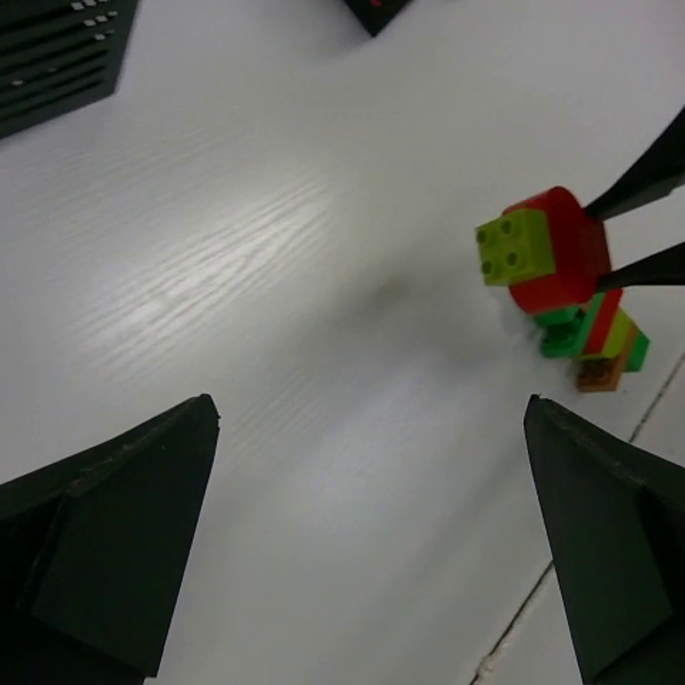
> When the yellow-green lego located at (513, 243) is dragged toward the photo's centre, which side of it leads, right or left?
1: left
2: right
1: left
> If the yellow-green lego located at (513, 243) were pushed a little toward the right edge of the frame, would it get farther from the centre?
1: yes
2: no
1: yes
